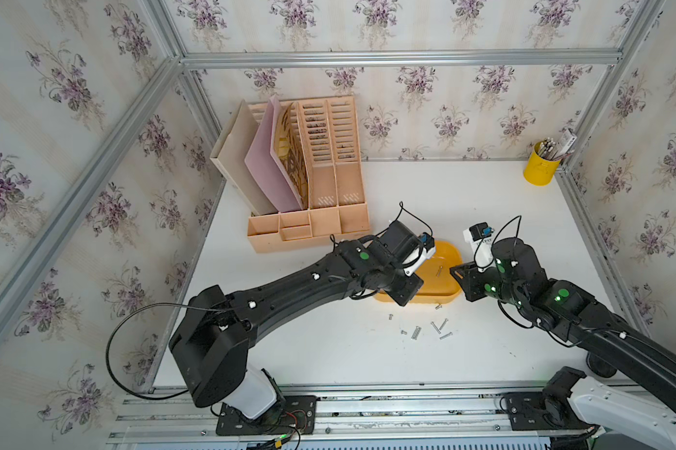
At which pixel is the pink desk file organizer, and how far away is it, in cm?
(317, 152), 116.4 cm
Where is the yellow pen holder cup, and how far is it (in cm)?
(539, 170), 111.5 cm
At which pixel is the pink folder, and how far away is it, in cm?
(282, 197), 97.4 cm
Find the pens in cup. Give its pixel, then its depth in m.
(557, 151), 1.095 m
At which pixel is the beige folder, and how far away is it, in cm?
(231, 152), 84.8 cm
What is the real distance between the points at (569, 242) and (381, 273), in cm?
72.3
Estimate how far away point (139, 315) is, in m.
0.826
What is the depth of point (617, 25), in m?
0.927
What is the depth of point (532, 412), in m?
0.746
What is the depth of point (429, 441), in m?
0.725
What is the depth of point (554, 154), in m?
1.101
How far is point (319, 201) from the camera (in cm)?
112.1
